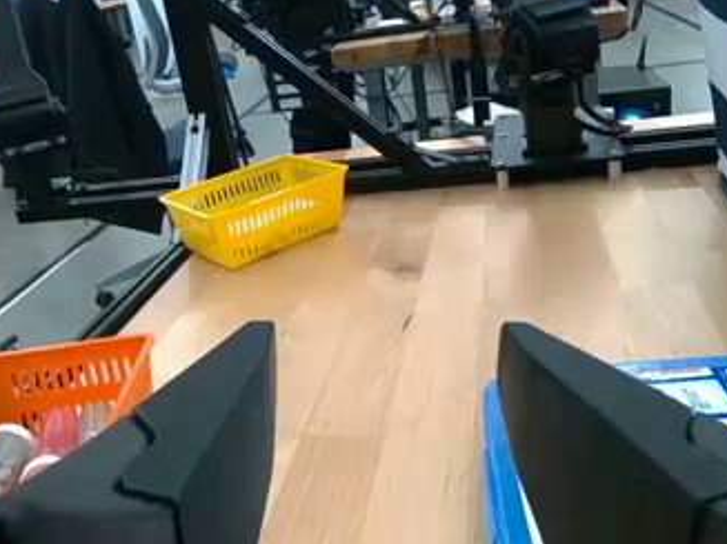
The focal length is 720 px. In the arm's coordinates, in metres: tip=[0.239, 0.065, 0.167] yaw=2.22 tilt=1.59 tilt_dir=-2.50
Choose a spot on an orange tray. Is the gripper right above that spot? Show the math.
Orange tray: at (23, 383)
Where the gripper would land: below the picture
Offset right in the picture ≈ -0.219 m
Offset up in the picture ≈ 0.278 m
Picture right, in the arm's axes = (cos(yaw), sin(yaw)) = (cos(2.22), sin(2.22)) = (-0.605, 0.797)
Picture up, in the arm's axes = (-sin(yaw), cos(yaw)) = (-0.797, -0.605)
Move = offset right * picture right + offset up * picture up = -0.219 * (-0.605, 0.797) + 0.278 * (-0.797, -0.605) = (-0.089, -0.343) m
New position = tip + move = (0.239, 0.065) + (-0.089, -0.343) = (0.150, -0.278) m
Length of the move = sqrt((-0.089)^2 + (-0.343)^2) = 0.354 m
Lined up (within 0.02 m)? 0.354 >= 0.02, so no
